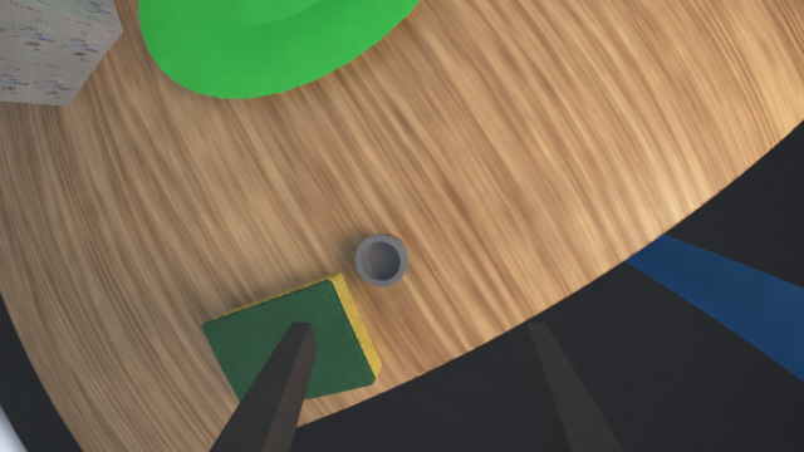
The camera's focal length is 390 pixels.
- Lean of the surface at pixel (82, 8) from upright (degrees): 0 degrees
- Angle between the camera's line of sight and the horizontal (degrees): 77 degrees
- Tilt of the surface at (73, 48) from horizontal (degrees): 90 degrees
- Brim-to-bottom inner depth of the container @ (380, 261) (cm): 1.1 cm
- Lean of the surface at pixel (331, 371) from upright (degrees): 90 degrees
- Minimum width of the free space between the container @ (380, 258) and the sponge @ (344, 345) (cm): 1.5 cm
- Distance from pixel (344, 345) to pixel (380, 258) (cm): 5.6 cm
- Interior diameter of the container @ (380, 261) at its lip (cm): 2.3 cm
